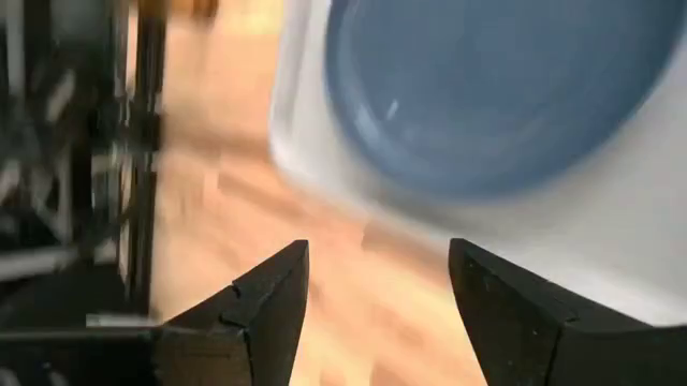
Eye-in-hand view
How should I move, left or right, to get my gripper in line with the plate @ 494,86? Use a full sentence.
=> To grasp the plate @ 494,86, the jaws have to slide right.
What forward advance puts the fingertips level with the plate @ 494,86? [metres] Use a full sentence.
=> Along the tool axis, the plate @ 494,86 sits beyond the tool tip by 0.174 metres.
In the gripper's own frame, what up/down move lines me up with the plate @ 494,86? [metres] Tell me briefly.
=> Shift 0.040 metres up.
